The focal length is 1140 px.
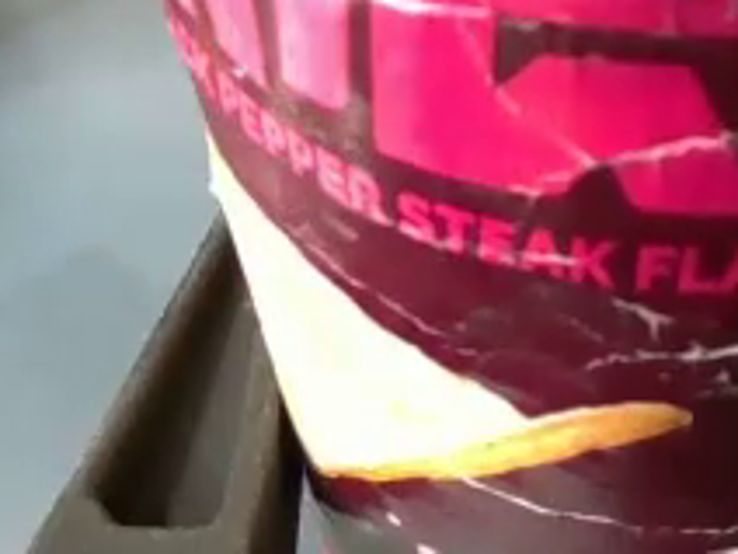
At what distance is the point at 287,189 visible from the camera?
0.07 metres

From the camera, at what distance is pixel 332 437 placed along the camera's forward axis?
0.09m

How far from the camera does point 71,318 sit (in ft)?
0.66

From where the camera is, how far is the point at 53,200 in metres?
0.22

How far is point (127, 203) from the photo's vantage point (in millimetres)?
214

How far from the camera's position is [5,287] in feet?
0.68
